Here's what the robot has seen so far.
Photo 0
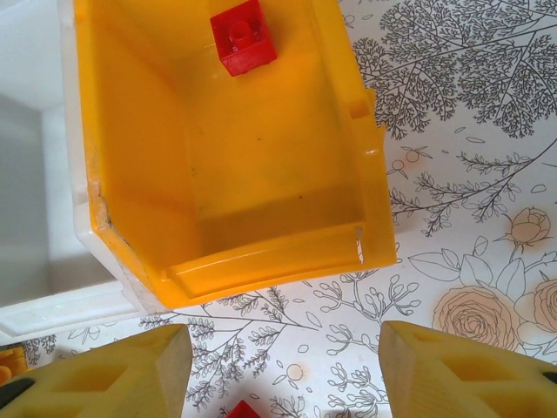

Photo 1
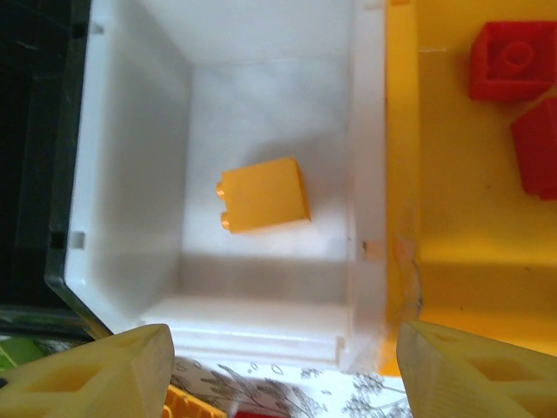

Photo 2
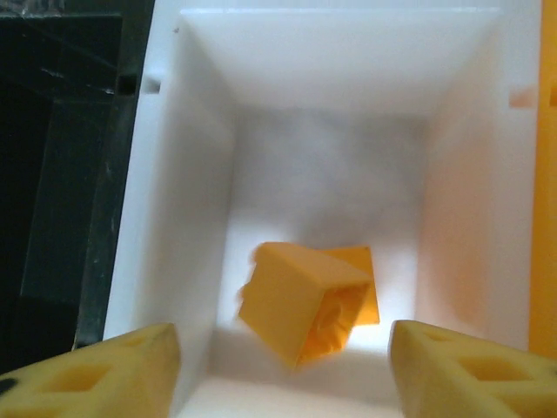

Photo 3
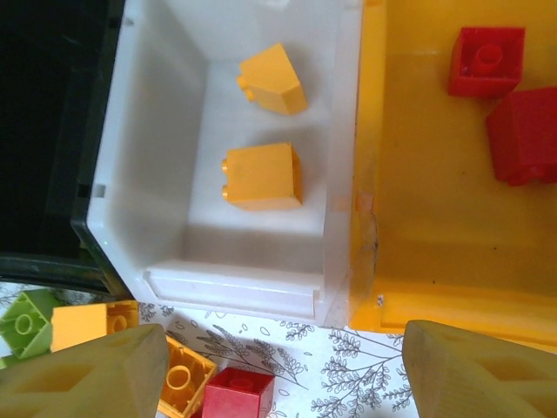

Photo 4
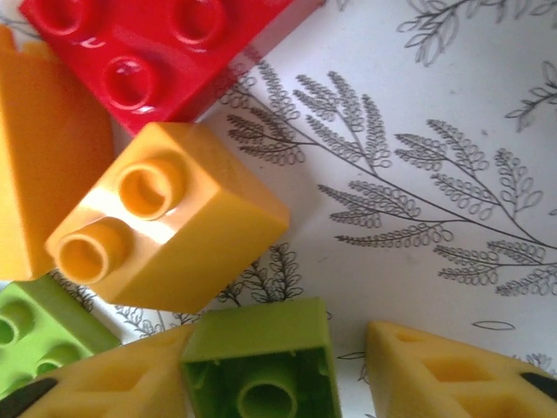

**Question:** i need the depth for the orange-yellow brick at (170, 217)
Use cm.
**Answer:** I'd estimate 5.8 centimeters.

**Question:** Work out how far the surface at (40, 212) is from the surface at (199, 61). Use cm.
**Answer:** They're about 4.1 centimeters apart.

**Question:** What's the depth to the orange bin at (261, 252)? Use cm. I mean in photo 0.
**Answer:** I'd estimate 15.8 centimeters.

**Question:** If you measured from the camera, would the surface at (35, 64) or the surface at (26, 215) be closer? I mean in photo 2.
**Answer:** That's the surface at (35, 64).

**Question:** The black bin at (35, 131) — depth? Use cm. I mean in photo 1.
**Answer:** Somewhere near 23.1 centimeters.

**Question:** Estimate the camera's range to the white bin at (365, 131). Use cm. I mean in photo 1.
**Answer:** Maybe 11.7 centimeters.

